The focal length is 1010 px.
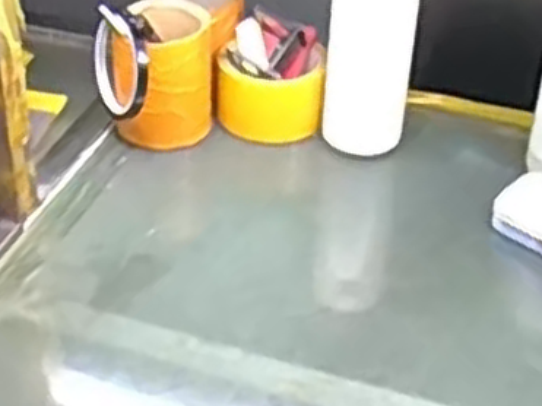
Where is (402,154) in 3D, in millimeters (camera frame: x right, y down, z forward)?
(109, -41, 862)

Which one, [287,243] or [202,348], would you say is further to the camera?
[287,243]

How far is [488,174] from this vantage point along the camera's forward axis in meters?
0.831

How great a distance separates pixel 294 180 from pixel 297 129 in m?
0.044

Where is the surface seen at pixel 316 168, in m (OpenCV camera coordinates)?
(0.038, -0.029, 0.868)

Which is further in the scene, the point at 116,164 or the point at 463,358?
the point at 116,164

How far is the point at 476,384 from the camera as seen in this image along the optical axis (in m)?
0.665

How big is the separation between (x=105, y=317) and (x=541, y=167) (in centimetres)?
35.8

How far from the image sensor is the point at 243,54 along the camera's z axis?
2.891ft

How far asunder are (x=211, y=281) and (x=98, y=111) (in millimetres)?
232

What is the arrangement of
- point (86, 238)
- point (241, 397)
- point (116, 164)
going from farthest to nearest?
point (116, 164)
point (86, 238)
point (241, 397)

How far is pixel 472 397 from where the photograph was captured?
65.6 cm

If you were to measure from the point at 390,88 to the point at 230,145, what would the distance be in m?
0.143

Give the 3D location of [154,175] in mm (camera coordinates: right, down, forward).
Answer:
(-98, -23, 841)

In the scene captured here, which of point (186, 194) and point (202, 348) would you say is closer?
point (202, 348)

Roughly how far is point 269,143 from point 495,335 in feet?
0.866

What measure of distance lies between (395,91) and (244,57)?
0.451 feet

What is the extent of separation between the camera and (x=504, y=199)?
0.773m

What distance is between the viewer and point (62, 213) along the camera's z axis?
76.9cm

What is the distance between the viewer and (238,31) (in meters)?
0.878

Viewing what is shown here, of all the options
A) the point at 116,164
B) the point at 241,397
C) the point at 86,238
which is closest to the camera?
the point at 241,397

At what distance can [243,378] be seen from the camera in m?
0.650

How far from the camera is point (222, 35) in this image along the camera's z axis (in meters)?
0.884
